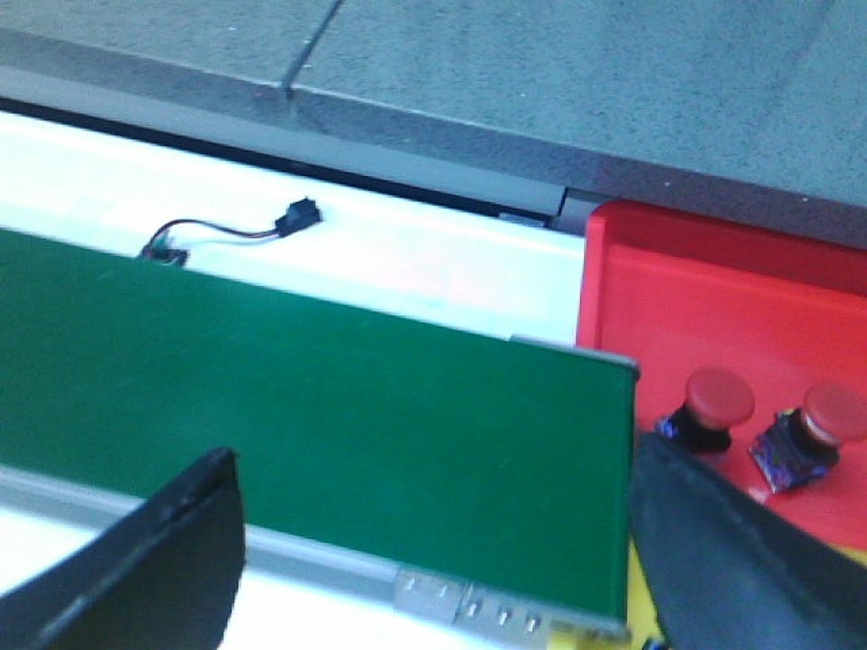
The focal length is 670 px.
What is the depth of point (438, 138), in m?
0.505
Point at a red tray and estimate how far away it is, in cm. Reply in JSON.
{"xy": [687, 291], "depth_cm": 52.6}
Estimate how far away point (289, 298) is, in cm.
41.0
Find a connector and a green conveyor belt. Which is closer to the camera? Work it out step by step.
Connector: pixel (302, 215), depth ≈ 53.7 cm
Green conveyor belt: pixel (435, 447), depth ≈ 35.8 cm
Depths: 35.8 < 53.7
Closer to the camera: green conveyor belt
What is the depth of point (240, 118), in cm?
55.9
